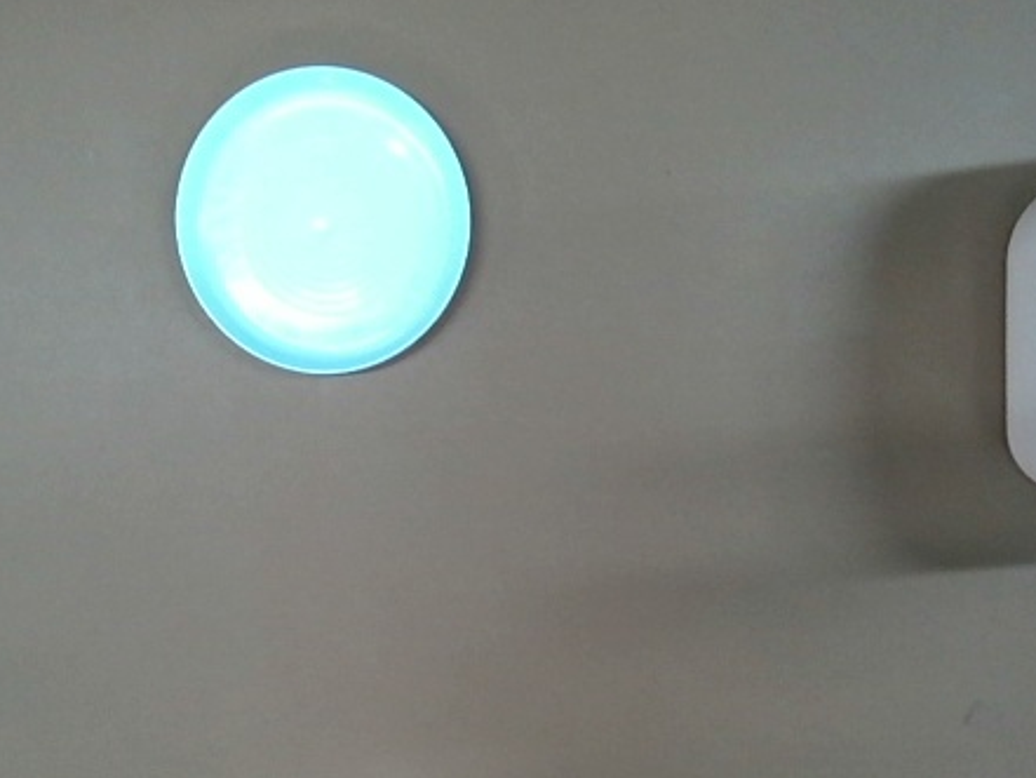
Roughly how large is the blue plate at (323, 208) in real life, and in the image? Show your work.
Physical span ≈ 18.5 cm
Opposite edges: (323, 66), (323, 372)
Apparent span = 372 − 66 = 306 px
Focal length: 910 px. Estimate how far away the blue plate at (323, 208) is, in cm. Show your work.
Distance = focal length × physical span ÷ apparent span = 910 × 18.5 ÷ 306 = 55.0 cm
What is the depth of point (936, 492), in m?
0.60
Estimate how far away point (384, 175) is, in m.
0.57
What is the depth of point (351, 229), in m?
0.58
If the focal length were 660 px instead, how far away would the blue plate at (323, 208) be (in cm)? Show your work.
Distance = focal length × physical span ÷ apparent span = 660 × 18.5 ÷ 306 = 39.9 cm
